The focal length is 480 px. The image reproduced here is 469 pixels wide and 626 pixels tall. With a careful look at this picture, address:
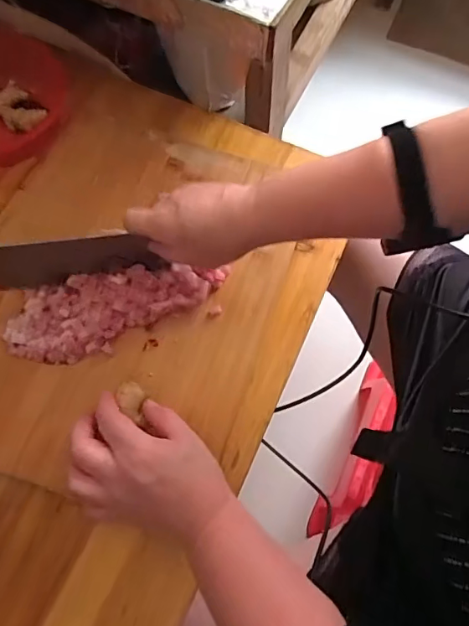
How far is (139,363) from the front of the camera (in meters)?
0.478

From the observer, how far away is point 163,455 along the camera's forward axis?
15.54 inches

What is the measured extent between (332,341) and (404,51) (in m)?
1.034

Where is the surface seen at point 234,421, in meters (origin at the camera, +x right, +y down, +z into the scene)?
(0.002, 0.102, 0.468)

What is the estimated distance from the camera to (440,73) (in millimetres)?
1335

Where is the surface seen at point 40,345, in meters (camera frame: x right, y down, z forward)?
(-0.185, 0.029, 0.480)

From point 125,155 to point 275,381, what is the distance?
0.343 meters

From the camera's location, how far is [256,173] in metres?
0.547

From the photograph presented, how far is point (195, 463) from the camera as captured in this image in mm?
401

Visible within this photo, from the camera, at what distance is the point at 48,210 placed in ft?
1.927

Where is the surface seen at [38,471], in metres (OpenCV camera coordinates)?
(-0.171, 0.137, 0.447)

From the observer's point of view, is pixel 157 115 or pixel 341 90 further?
pixel 341 90

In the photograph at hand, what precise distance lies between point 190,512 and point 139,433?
0.073 metres

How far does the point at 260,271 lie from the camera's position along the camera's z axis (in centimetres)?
49.0

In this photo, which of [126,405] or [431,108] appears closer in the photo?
[126,405]

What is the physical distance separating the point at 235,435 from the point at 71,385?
0.534 ft

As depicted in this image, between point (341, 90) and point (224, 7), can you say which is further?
point (341, 90)

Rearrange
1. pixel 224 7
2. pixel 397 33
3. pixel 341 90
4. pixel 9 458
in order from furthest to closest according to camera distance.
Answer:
pixel 397 33 → pixel 341 90 → pixel 9 458 → pixel 224 7

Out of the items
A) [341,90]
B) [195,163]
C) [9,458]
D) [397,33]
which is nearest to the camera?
[9,458]

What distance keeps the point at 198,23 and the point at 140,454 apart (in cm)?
37.4

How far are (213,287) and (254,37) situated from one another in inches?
9.20

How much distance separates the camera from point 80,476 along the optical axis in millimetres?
398

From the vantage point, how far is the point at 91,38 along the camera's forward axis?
764 millimetres
